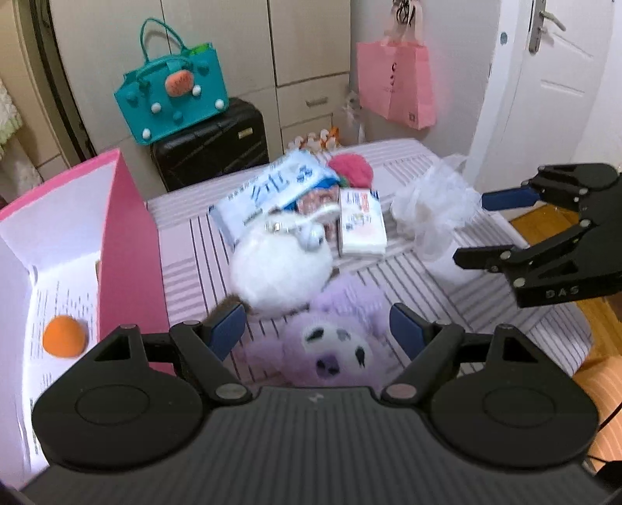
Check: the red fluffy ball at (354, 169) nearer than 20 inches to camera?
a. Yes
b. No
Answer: a.
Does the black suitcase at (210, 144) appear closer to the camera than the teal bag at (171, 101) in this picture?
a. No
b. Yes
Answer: a.
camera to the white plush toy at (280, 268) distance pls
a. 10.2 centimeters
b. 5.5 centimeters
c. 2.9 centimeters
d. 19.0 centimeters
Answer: d.
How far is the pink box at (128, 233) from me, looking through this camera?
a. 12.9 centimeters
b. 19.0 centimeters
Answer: b.
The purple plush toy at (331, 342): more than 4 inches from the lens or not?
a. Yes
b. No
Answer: a.
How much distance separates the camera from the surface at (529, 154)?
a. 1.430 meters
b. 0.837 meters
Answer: b.
